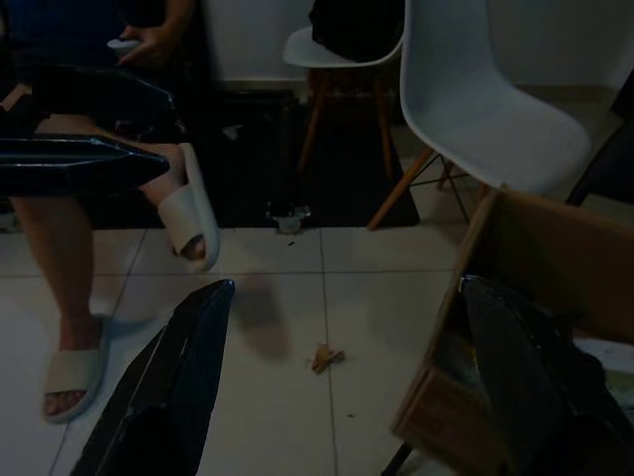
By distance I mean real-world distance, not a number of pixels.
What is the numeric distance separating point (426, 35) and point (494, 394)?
97.0 cm

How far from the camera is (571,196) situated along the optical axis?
0.57 meters

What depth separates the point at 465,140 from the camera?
0.94 m

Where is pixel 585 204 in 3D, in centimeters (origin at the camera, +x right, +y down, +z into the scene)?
(37.6, -4.3, 56.7)

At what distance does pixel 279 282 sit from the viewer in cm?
109.3

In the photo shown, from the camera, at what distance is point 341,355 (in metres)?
0.94

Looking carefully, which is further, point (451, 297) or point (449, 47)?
point (449, 47)

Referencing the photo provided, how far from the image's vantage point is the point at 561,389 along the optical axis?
0.224ft

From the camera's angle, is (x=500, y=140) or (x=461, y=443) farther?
(x=500, y=140)

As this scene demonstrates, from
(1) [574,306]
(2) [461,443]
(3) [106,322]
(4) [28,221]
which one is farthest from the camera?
(3) [106,322]

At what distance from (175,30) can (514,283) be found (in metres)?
0.94

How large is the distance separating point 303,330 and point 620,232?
0.69 meters

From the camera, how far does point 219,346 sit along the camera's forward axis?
9.9 cm

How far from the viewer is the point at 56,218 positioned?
741 mm

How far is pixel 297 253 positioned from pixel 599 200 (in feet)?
2.52

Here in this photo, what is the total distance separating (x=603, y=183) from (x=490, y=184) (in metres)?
0.28

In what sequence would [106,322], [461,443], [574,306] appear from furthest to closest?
[106,322], [574,306], [461,443]

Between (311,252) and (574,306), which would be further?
(311,252)

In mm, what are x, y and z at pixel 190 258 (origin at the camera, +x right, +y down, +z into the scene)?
(-218, 39, 688)

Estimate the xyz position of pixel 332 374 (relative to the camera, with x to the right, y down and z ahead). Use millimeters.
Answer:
(31, 314, 913)

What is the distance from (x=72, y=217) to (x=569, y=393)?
2.856ft

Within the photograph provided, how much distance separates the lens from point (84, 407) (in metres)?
0.84

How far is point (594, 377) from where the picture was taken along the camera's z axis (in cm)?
7.1
